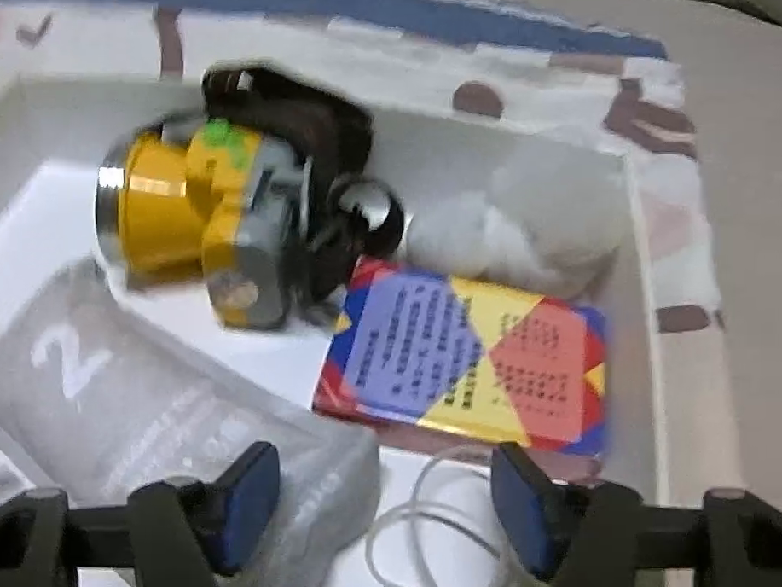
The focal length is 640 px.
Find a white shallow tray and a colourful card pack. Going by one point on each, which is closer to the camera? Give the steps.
White shallow tray: at (9, 196), depth ≈ 25.5 cm
Colourful card pack: at (436, 354), depth ≈ 19.6 cm
Compare the depths: 19.6 < 25.5
Closer to the camera: colourful card pack
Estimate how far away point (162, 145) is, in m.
0.216
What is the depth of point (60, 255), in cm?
23.7
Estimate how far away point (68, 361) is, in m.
0.184
